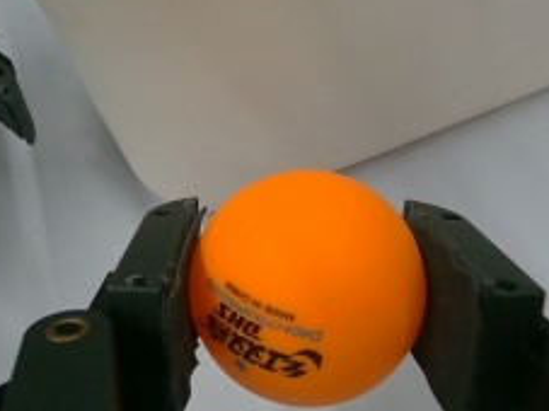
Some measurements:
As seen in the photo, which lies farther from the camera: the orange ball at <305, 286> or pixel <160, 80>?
pixel <160, 80>
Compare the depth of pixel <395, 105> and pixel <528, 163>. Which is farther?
pixel <528, 163>
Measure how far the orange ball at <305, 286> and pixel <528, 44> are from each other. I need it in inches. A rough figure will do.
6 inches
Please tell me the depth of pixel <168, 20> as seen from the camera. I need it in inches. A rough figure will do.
5 inches
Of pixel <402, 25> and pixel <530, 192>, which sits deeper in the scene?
pixel <530, 192>
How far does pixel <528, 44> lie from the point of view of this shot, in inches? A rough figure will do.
7 inches
